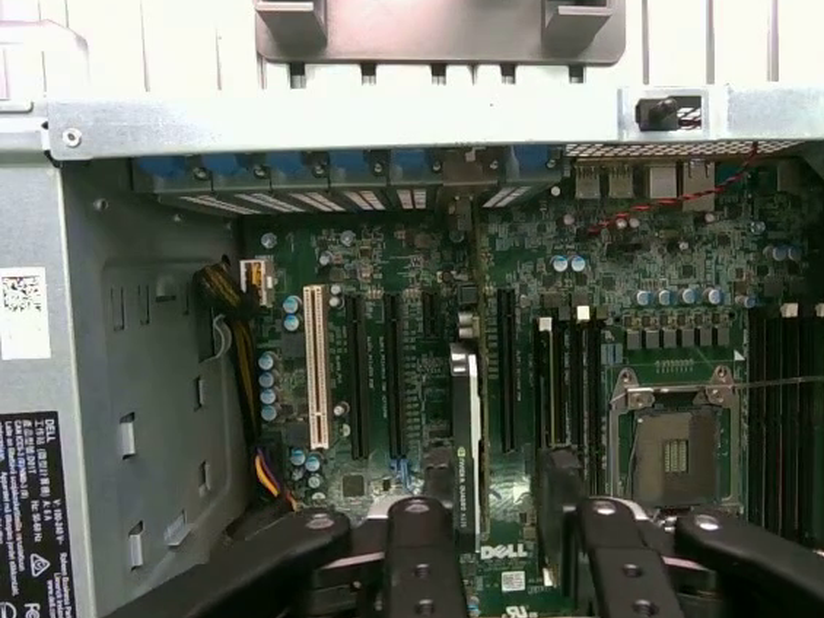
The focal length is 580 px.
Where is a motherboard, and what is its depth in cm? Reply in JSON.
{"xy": [464, 335], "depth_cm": 25.9}
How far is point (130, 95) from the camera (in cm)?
15.3
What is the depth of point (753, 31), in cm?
33.5
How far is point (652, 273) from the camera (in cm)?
31.9
